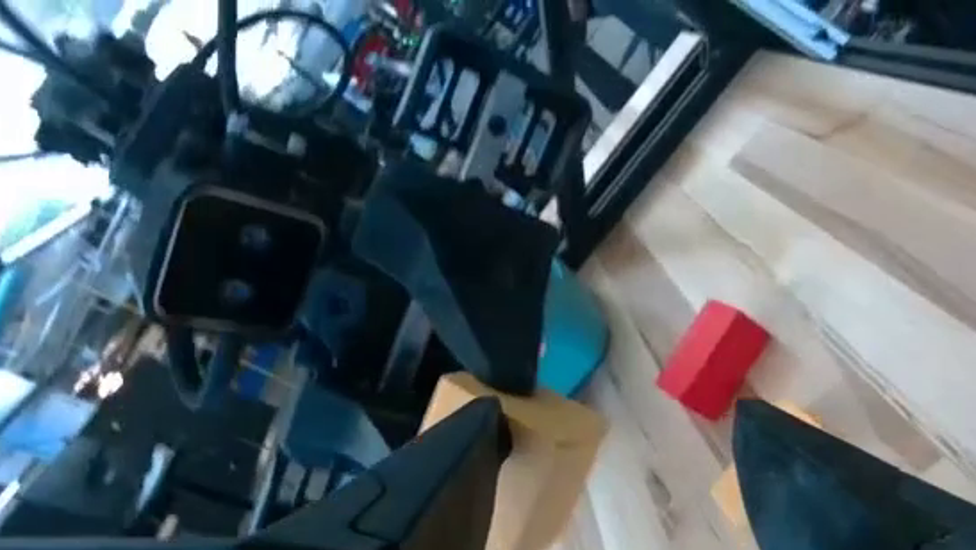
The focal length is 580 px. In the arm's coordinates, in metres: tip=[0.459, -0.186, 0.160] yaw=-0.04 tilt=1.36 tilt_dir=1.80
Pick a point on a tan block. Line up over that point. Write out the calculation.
Tan block: pixel (529, 468)
Spot straight below the gripper: below the image
Gap right in the image ≈ -0.019 m
Gap up in the image ≈ -0.002 m
Image right, in the arm's axes = (cos(yaw), sin(yaw)) = (cos(-0.04), sin(-0.04)) = (0.999, -0.040)
Image up, in the arm's axes = (-sin(yaw), cos(yaw)) = (0.040, 0.999)
Move = gap right × image right + gap up × image up = -0.019 × (0.999, -0.040) + (-0.002) × (0.040, 0.999) = (-0.019, -0.001) m
Goal = tip + move = (0.459, -0.186) + (-0.019, -0.001) = (0.440, -0.187) m
Distance to move = √((-0.019)² + (-0.001)²) = 0.019 m
Lined up before moving (within 0.02 m)? 0.019 < 0.02, so yes
